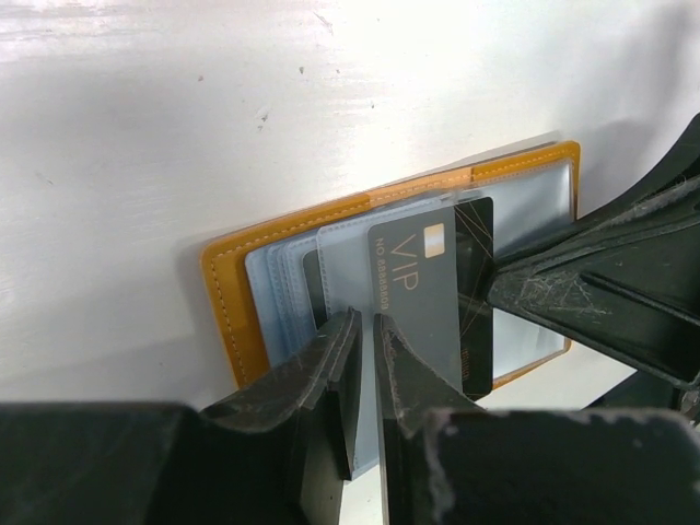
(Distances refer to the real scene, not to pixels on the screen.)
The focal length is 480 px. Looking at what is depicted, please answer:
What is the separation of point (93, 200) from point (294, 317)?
6.2 cm

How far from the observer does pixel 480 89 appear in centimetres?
17.0

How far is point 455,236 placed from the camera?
6.60 inches

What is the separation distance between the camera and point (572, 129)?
204 millimetres

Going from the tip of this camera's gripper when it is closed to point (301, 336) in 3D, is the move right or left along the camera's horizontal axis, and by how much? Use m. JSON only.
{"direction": "left", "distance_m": 0.020}

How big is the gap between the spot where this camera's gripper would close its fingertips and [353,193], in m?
0.041

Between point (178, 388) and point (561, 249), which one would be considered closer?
point (178, 388)

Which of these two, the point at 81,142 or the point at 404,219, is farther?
the point at 404,219

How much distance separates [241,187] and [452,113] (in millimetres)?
80

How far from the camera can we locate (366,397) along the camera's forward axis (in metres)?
0.171

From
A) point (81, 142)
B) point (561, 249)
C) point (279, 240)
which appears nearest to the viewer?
point (81, 142)

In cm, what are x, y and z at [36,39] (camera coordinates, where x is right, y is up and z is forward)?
(-6.6, 4.7, 10.4)

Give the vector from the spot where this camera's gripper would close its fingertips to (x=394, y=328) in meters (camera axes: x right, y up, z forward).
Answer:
(0.007, 0.001, -0.022)

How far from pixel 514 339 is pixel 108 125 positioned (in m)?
0.175

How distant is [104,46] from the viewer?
110 millimetres

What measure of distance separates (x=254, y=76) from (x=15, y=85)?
53 mm

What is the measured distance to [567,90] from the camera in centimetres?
19.5

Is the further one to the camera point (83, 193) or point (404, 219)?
point (404, 219)

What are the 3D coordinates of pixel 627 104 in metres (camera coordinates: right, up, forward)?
(0.134, 0.076, 0.221)

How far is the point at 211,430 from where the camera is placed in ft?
0.134

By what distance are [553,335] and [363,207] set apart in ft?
0.436

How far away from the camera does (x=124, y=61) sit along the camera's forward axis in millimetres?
113

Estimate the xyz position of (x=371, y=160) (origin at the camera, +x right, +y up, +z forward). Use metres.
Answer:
(0.007, 0.033, 0.155)

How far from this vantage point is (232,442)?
43 millimetres

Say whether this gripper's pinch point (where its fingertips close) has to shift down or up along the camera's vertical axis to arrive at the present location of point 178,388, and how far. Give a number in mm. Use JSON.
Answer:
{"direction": "down", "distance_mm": 19}

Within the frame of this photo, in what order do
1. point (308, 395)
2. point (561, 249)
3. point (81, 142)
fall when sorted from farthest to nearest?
1. point (561, 249)
2. point (81, 142)
3. point (308, 395)

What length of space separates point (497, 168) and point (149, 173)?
0.399 feet
